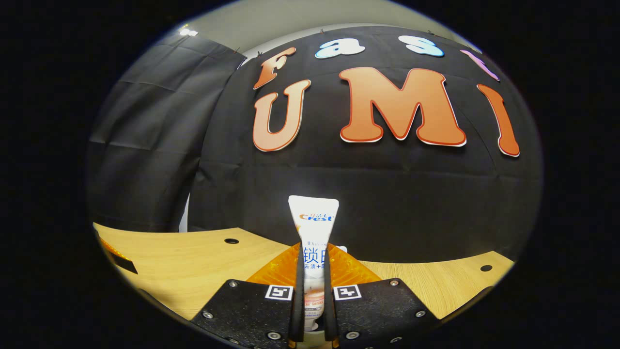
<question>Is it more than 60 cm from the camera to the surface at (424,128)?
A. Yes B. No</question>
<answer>B.</answer>
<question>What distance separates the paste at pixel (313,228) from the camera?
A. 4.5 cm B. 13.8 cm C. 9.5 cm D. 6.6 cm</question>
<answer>B.</answer>
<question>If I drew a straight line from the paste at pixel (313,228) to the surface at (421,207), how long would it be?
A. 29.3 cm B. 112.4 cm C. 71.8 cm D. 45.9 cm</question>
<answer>A.</answer>
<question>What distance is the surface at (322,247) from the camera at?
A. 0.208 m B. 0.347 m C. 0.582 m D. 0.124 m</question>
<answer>D.</answer>
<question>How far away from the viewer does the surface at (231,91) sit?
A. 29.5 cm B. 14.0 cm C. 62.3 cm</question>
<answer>C.</answer>
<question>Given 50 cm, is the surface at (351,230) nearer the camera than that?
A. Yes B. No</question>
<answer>A.</answer>
